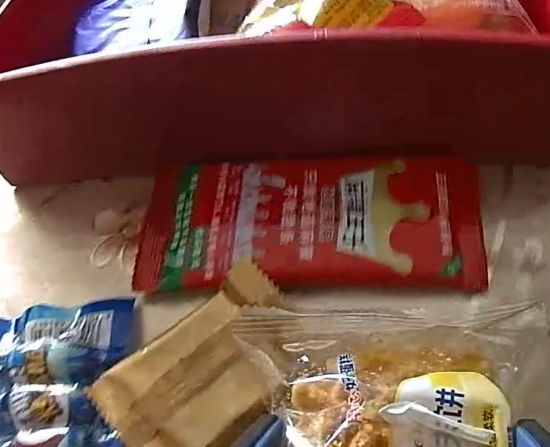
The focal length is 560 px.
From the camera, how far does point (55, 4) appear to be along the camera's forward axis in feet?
0.937

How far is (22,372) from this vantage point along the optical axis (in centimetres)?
18.7

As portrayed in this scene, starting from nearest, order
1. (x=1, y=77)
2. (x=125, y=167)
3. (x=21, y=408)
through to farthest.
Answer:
1. (x=21, y=408)
2. (x=1, y=77)
3. (x=125, y=167)

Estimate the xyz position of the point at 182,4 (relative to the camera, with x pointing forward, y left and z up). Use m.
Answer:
(0.260, 0.050, 0.109)

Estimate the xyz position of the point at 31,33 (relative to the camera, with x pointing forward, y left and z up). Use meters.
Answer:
(0.266, 0.134, 0.103)

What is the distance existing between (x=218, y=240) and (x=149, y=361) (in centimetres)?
5.3

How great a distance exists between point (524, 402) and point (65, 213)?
21.1 centimetres

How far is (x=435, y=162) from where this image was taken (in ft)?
0.717

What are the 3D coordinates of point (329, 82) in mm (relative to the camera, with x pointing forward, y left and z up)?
(196, -18, 51)

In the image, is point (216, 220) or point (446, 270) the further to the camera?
point (216, 220)

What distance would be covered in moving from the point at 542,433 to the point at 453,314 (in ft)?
0.259

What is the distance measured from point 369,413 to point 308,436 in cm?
1.7

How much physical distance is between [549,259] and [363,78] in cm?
10.0

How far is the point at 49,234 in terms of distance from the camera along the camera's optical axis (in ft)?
0.794

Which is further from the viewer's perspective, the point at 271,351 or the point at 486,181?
the point at 486,181

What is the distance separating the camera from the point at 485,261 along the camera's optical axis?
0.194 m

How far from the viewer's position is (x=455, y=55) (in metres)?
0.179

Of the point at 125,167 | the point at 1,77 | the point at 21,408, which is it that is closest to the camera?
the point at 21,408

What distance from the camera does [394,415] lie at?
12.4 cm

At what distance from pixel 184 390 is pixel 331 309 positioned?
0.061m

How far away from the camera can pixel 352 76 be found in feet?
0.634

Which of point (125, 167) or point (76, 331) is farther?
point (125, 167)

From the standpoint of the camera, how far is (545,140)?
20.7 cm
